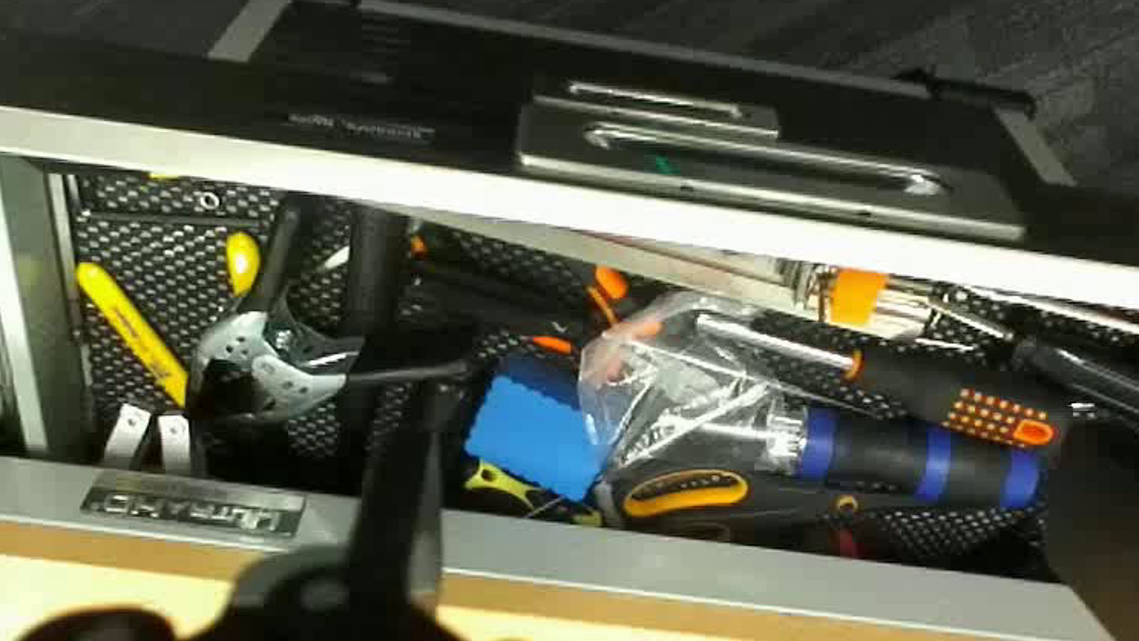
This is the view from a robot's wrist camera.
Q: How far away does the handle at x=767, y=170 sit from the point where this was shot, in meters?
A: 0.467 meters
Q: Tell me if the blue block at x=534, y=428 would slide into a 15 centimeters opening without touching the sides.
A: yes
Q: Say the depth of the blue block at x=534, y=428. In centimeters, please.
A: 55.1 centimeters
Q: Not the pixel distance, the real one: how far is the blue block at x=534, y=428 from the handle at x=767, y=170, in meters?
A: 0.169 meters
